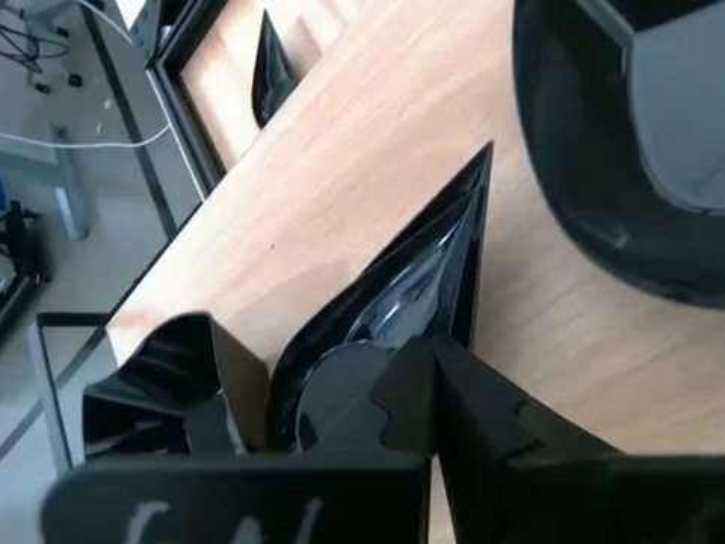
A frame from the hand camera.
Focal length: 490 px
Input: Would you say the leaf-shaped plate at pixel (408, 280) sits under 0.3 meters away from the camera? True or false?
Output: True.
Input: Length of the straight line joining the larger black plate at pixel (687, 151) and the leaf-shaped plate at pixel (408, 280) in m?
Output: 0.070 meters.
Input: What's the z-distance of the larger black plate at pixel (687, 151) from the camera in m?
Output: 0.103 meters.
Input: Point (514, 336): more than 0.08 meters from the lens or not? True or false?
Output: True.
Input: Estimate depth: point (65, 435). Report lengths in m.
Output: 0.204 meters.
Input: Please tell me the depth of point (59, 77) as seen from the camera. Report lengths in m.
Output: 2.719 meters.
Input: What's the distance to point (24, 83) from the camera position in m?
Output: 2.840 meters.
